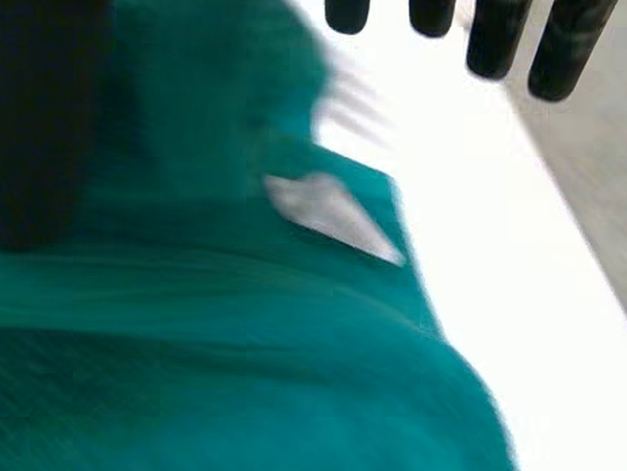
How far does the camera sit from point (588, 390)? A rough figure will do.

I'd say 40 cm.

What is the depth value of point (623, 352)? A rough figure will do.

It's roughly 50 cm from the lens.

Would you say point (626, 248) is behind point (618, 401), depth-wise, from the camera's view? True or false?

true

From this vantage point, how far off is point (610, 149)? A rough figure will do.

Depth: 63 cm.

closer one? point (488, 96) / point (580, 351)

Point (580, 351), by the look of it.

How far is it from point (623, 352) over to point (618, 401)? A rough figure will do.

Around 9 cm.

